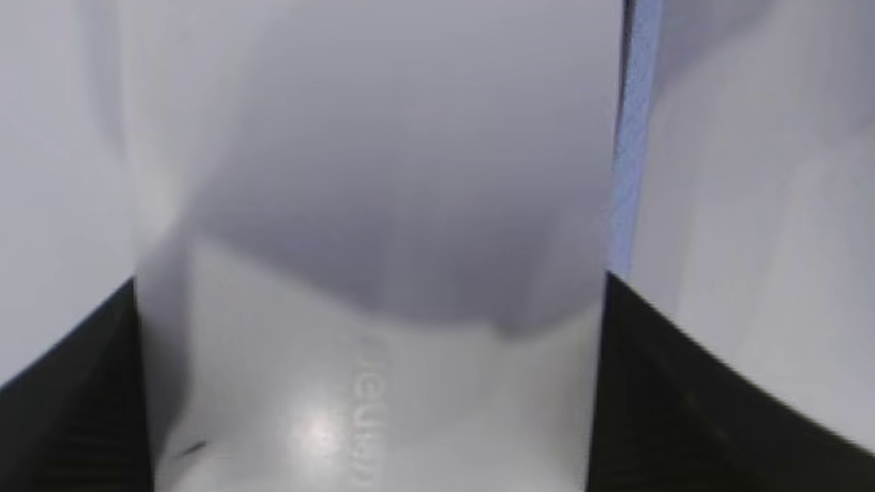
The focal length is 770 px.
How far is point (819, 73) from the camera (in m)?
0.14
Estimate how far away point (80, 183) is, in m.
0.13
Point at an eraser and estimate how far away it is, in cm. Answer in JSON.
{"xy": [373, 120], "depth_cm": 9.6}
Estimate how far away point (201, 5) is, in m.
0.10
